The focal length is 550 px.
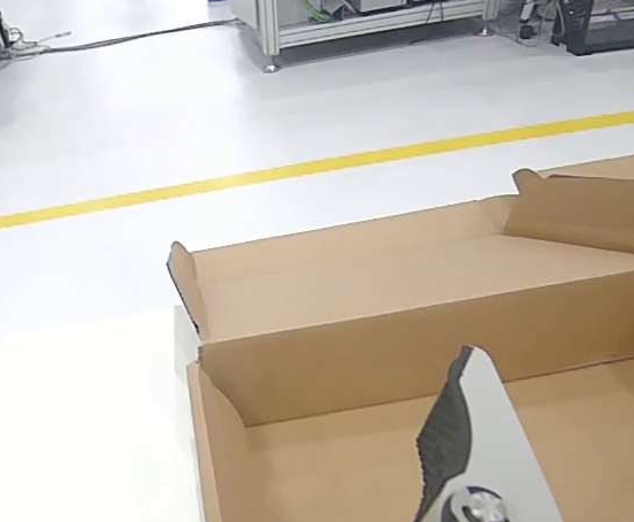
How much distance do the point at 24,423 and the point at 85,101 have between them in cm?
291.3

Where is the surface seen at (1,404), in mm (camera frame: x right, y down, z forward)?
(-241, 110, 378)

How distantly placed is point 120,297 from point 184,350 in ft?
4.096

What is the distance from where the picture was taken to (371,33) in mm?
3393

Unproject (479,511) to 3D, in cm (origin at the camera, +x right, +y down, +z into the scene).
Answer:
(2.4, 3.7, 8.6)

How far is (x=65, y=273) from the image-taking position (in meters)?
1.689

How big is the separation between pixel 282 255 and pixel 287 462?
0.887 ft

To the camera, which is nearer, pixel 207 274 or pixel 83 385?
pixel 83 385

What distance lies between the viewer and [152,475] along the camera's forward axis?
1.131 ft

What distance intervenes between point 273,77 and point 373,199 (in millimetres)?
1251

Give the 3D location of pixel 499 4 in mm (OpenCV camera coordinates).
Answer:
(978, -1409, 3490)

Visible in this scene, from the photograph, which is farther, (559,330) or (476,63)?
(476,63)

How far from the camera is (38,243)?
5.994ft

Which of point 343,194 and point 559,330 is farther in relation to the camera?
point 343,194

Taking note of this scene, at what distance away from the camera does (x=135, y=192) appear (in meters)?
2.100

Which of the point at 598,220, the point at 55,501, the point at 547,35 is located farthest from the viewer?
the point at 547,35

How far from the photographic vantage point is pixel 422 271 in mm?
449

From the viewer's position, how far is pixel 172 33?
3.698m

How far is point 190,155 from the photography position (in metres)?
2.324

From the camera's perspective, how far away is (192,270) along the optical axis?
53.3 centimetres

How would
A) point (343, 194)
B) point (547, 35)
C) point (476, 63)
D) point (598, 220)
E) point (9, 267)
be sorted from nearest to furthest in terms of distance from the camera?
point (598, 220), point (9, 267), point (343, 194), point (476, 63), point (547, 35)

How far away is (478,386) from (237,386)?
255 mm

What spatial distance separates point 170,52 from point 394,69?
137.3 cm
